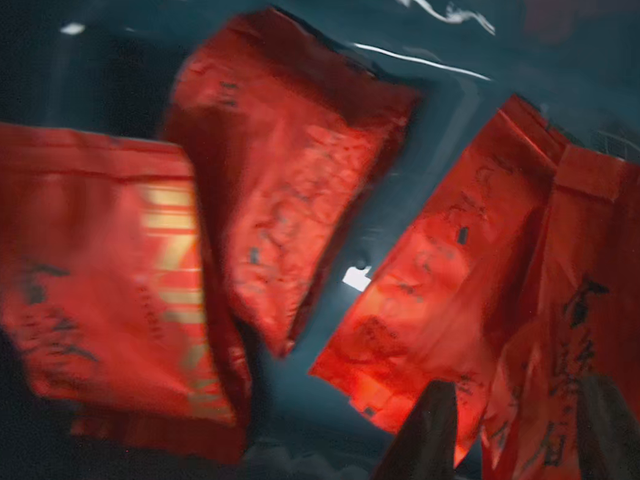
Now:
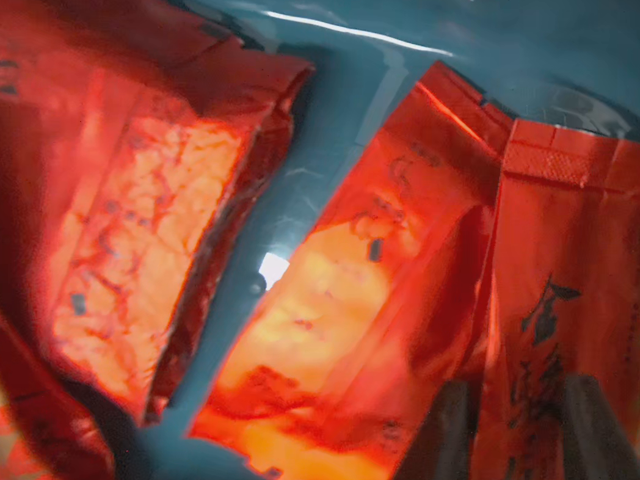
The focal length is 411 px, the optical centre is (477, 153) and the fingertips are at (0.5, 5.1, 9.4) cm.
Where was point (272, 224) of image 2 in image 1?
[377, 213]
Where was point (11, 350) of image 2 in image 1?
[211, 284]
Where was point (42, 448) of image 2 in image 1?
[216, 361]
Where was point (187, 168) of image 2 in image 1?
[337, 163]
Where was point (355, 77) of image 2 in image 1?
[437, 101]
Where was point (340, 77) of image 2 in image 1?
[436, 102]
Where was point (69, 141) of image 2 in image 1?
[263, 139]
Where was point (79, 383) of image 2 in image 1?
[241, 317]
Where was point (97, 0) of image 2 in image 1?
[284, 45]
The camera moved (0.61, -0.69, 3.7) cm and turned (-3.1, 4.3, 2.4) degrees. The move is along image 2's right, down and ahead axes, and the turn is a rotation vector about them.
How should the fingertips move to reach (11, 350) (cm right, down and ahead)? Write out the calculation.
In image 1: (211, 284)
Lens distortion: small
Without the rotation = (211, 284) rotated by (3.1, -4.3, -2.4) degrees = (176, 278)
Shift in x = 176 − 11 = 165 px
Pixels from centre = 176 − 477 = -301 px
Depth = (focal length × move right − pixels from centre × move ahead) / shift = (411 × 0.61 − (-301) × 3.7) / 165 = (250.71 − (-1113.7)) / 165 = 1364.41 / 165 = 8.3 cm
Right of the camera ≈ -9.5 cm
Down from the camera ≈ 3.7 cm
Offset = (right, down, depth) − fingertips = (-9.5, 3.7, 8.3) − (0.5, 5.1, 9.4) = (-10.0, -1.4, -1.1) cm
If I closed now, would that point be between the fingertips? no
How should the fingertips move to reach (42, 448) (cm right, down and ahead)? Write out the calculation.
In image 1: (216, 361)
Lens distortion: small
Without the rotation = (216, 361) rotated by (3.1, -4.3, -2.4) degrees = (187, 355)
Shift in x = 187 − 42 = 145 px
Pixels from centre = 187 − 477 = -290 px
Depth = (focal length × move right − pixels from centre × move ahead) / shift = (411 × 0.61 − (-290) × 3.7) / 145 = (250.71 − (-1073)) / 145 = 1323.71 / 145 = 9.1 cm
Right of the camera ≈ -9.7 cm
Down from the camera ≈ 6.1 cm
Offset = (right, down, depth) − fingertips = (-9.7, 6.1, 9.1) − (0.5, 5.1, 9.4) = (-10.2, 1.0, -0.3) cm
If I closed now, would that point be between the fingertips? no
